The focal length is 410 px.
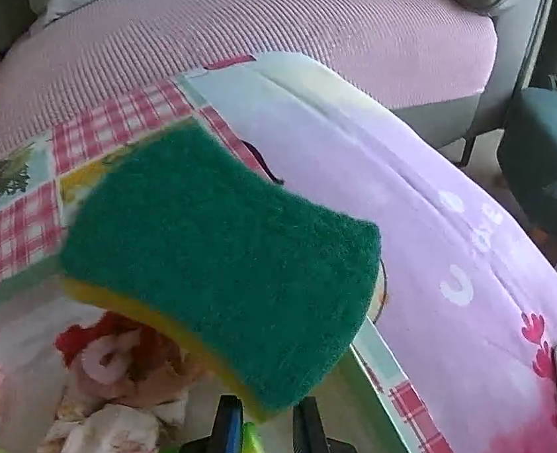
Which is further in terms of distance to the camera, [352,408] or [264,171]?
[264,171]

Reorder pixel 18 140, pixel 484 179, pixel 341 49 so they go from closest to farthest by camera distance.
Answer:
1. pixel 18 140
2. pixel 341 49
3. pixel 484 179

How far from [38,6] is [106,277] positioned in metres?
0.771

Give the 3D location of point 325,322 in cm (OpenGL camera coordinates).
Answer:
(1.4, -2.7, -11.4)

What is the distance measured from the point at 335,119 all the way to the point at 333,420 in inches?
8.44

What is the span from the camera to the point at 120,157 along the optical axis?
29.0 centimetres

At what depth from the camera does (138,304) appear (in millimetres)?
113

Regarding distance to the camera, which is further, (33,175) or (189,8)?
(189,8)

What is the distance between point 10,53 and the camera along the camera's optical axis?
1.992ft

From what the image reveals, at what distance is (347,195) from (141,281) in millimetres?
151

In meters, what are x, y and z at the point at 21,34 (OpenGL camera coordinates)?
(-0.547, 0.455, -0.699)

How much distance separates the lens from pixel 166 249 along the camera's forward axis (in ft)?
0.384

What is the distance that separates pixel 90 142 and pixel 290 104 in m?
0.165

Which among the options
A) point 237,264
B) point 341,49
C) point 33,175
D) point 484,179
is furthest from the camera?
point 484,179

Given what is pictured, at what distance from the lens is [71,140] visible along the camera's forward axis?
12.53 inches

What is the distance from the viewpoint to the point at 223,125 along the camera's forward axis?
0.971ft

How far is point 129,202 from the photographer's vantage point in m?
0.122

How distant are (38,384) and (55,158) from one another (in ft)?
0.662

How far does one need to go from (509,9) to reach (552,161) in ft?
0.923

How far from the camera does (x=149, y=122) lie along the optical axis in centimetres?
31.4

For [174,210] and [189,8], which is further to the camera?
[189,8]

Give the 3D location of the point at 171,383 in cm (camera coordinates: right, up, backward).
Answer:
(-3.9, -5.6, -13.7)

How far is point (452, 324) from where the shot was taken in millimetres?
181
